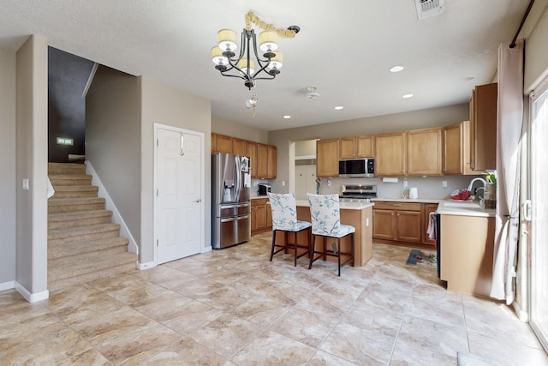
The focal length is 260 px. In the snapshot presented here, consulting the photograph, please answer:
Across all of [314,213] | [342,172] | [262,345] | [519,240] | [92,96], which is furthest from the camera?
[342,172]

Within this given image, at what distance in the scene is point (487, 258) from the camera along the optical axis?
2.70 metres

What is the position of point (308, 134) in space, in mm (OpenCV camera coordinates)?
(864, -1216, 6578)

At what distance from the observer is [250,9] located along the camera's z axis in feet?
7.29

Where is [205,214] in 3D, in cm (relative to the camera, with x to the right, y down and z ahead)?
(-119, 55, 458)

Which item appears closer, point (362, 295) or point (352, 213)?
point (362, 295)

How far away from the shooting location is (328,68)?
3322 mm

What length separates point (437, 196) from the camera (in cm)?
512

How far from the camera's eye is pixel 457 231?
284 cm

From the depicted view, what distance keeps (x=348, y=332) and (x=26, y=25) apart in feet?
13.0

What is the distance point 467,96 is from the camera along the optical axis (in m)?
4.39

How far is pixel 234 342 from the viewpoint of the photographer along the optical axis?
197cm

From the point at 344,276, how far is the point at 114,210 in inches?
140

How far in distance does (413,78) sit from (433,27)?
1.25m

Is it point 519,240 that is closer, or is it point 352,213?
point 519,240

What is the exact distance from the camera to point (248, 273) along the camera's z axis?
3432mm

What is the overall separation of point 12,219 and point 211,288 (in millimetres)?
2386

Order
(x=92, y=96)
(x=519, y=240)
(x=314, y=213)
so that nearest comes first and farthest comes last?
(x=519, y=240), (x=314, y=213), (x=92, y=96)

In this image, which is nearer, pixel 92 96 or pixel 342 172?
pixel 92 96

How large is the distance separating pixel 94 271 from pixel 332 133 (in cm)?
517

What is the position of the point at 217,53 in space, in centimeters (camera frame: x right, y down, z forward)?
(-49, -110, 225)

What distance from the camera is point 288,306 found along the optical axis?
2533 mm

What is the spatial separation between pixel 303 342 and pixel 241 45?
9.25 feet
